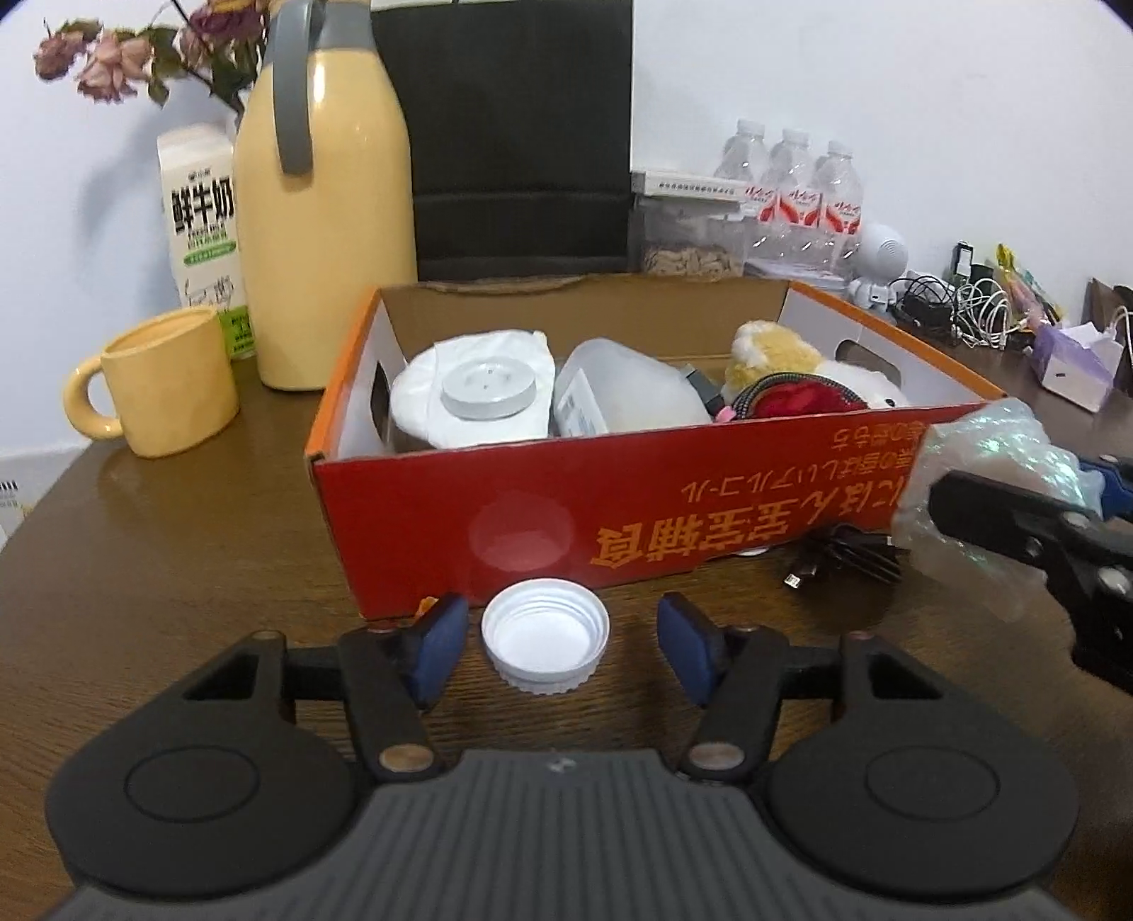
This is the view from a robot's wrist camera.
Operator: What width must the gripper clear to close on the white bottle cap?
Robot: 0.040 meters.
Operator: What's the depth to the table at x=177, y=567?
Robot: 0.198 meters.
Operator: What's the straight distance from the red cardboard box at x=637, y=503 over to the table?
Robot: 0.210 meters.
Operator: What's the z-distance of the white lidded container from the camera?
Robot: 0.211 meters.
